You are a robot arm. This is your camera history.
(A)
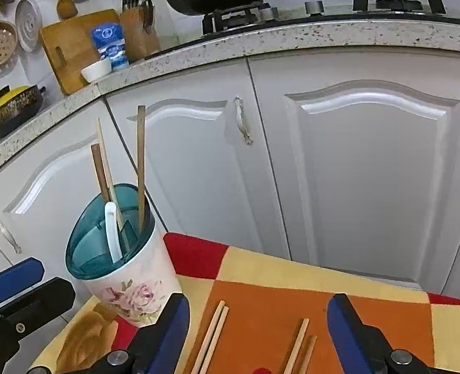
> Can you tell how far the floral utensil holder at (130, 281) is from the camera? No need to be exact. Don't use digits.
Twenty-seven centimetres
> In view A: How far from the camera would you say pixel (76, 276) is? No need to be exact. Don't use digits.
Twenty-seven centimetres
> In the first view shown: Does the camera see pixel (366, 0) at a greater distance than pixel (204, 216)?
No
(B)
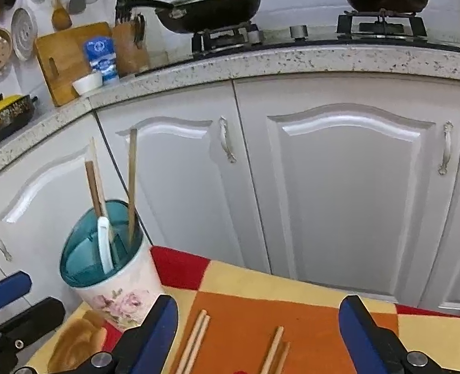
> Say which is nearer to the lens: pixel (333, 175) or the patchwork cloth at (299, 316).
The patchwork cloth at (299, 316)
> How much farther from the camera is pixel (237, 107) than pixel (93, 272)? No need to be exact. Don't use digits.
Twenty-three centimetres
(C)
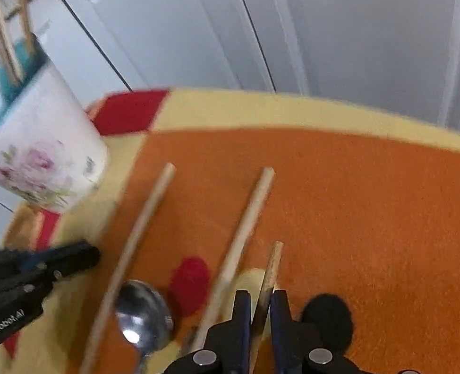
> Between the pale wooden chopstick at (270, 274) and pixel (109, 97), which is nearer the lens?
The pale wooden chopstick at (270, 274)
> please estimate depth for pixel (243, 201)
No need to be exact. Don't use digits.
Eighteen centimetres
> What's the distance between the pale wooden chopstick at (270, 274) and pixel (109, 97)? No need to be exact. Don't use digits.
Thirty-two centimetres
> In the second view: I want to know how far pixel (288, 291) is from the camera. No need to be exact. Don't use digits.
Thirty-five centimetres
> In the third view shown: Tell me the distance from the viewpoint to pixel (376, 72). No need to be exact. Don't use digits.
Forty-four centimetres
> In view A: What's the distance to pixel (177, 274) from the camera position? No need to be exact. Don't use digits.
Thirty-nine centimetres
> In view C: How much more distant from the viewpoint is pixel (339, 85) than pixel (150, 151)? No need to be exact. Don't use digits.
Twenty-seven centimetres
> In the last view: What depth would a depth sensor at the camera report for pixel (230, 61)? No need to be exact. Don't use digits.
Fifty-eight centimetres
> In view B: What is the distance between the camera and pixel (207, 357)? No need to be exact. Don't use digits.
Twenty-nine centimetres
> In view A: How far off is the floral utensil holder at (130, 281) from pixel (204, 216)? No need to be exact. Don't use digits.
Fifty-nine centimetres
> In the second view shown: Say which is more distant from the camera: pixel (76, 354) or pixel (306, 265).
Pixel (306, 265)
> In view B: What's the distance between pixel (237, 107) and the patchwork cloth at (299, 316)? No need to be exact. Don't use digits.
Forty-two centimetres
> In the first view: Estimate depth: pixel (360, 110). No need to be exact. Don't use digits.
Forty-seven centimetres
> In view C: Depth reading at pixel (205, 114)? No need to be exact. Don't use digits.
Twenty-four centimetres
